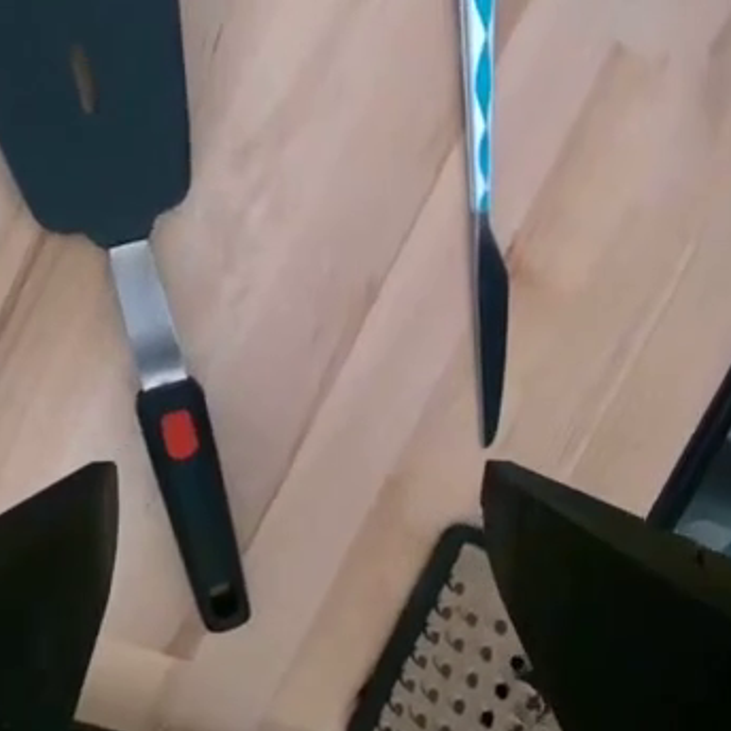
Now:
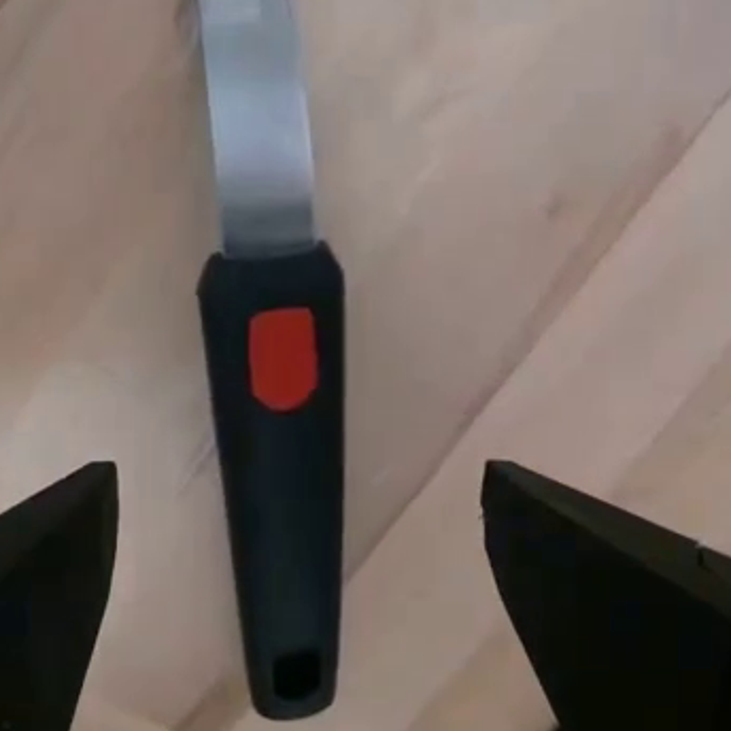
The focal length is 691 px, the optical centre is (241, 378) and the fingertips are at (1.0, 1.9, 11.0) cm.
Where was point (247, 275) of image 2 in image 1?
[155, 398]
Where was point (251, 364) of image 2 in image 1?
[164, 439]
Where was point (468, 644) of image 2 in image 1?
[329, 576]
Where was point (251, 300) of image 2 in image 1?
[159, 409]
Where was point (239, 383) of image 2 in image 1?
[160, 449]
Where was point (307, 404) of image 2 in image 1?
[194, 454]
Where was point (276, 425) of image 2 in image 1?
[182, 467]
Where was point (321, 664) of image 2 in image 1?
[238, 598]
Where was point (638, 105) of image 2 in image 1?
[350, 269]
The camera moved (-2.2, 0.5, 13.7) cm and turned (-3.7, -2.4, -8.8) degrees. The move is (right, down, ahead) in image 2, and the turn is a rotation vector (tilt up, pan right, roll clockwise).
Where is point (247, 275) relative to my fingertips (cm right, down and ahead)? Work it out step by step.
Same point in image 1: (155, 398)
Lens distortion: small
Corrected for the turn = (155, 398) rotated by (3.7, 2.4, 8.8) degrees = (185, 342)
Parallax in y = 342 − 275 = 67 px
Pixels from centre = 342 − 378 = -36 px
Depth = (focal length × move down − pixels from centre × move ahead) / parallax = (691 × 0.5 − (-36) × 13.7) / 67 = (345.5 − (-493.2)) / 67 = 838.7 / 67 = 12.5 cm
Right of the camera = (x − centre x) × depth / focal length = (247 − 241) × 12.5 / 691 = 0.1 cm
Down from the camera = (y − centre y) × depth / focal length = (275 − 378) × 12.5 / 691 = -1.9 cm
From the fingertips = (right, down, depth) − fingertips = (0.1, -1.9, 12.5) − (1.0, 1.9, 11.0) = (-0.9, -3.8, 1.5) cm
Would the fingertips close on that exact spot? no
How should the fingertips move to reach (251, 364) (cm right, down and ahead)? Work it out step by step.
Same point in image 1: (164, 439)
Lens distortion: small
Corrected for the turn = (164, 439) rotated by (3.7, 2.4, 8.8) degrees = (188, 384)
Parallax in x = 188 − 251 = -63 px
Pixels from centre = 188 − 241 = -53 px
Depth = (focal length × move right − pixels from centre × move ahead) / parallax = (691 × (-2.2) − (-53) × 13.7) / (-63) = (-1520.2 − (-726.1)) / (-63) = -794.1 / (-63) = 12.6 cm
Right of the camera = (x − centre x) × depth / focal length = (251 − 241) × 12.6 / 691 = 0.2 cm
Down from the camera = (y − centre y) × depth / focal length = (364 − 378) × 12.6 / 691 = -0.3 cm
From the fingertips = (right, down, depth) − fingertips = (0.2, -0.3, 12.6) − (1.0, 1.9, 11.0) = (-0.8, -2.2, 1.6) cm
Would the fingertips close on that exact spot? no
